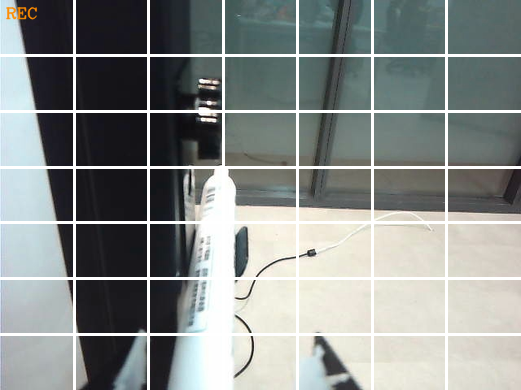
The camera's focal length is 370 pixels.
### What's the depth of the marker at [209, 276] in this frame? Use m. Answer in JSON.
{"answer_m": 0.11}

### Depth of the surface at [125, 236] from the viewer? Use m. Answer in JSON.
{"answer_m": 0.10}

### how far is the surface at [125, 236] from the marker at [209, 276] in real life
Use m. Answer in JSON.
{"answer_m": 0.03}

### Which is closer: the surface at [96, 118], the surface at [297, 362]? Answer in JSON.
{"answer": "surface at [96, 118]"}

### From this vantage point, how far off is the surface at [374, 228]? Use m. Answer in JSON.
{"answer_m": 1.67}

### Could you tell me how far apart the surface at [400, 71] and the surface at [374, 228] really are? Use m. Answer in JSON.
{"answer_m": 0.68}

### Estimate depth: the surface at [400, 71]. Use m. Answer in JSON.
{"answer_m": 1.54}

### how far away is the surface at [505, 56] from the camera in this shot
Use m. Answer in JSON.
{"answer_m": 1.54}

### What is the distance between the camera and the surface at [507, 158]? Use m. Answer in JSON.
{"answer_m": 1.79}

